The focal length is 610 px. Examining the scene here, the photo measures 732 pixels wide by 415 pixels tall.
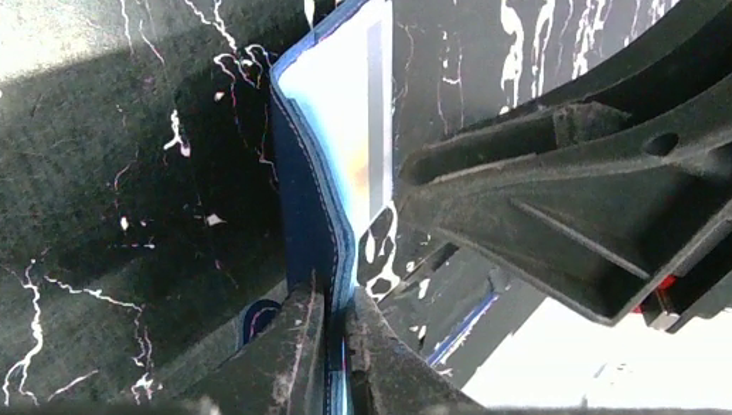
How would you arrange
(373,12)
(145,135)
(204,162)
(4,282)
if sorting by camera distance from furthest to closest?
1. (373,12)
2. (204,162)
3. (145,135)
4. (4,282)

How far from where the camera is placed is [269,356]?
93 millimetres

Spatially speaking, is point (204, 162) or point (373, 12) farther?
point (373, 12)

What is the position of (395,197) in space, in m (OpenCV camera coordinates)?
(0.014, -0.005, 0.298)

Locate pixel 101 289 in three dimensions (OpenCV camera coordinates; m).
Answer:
(-0.081, 0.025, 0.183)

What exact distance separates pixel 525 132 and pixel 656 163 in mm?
47

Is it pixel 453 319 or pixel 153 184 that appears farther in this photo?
pixel 453 319

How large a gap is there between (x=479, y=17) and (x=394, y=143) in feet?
0.28

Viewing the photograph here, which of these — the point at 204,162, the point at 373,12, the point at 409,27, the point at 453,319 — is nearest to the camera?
the point at 204,162

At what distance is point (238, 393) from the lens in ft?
0.26

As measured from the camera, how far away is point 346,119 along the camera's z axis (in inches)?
8.61

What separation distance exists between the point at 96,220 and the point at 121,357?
0.05 metres

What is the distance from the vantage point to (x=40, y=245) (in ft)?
0.54

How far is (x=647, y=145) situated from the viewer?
173 millimetres

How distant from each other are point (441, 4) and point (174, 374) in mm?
195

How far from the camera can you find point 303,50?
0.18 metres

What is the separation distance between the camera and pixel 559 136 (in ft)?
0.67

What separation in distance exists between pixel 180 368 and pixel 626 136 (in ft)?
0.55

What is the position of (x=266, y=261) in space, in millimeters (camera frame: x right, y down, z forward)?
(-39, 21, 238)

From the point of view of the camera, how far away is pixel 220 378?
0.274 ft

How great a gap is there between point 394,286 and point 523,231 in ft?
0.43

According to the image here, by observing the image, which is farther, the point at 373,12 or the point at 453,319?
the point at 453,319

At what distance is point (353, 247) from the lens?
130 mm
